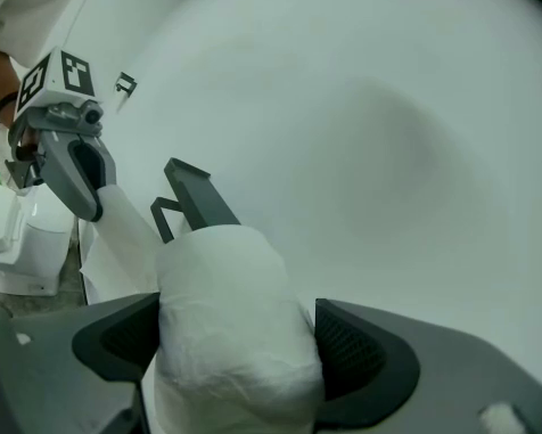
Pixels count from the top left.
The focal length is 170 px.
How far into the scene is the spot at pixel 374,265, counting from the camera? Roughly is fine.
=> 19 cm
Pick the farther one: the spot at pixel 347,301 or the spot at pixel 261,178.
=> the spot at pixel 261,178
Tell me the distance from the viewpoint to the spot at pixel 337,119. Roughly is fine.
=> 22 cm
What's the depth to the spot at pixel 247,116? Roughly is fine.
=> 28 cm
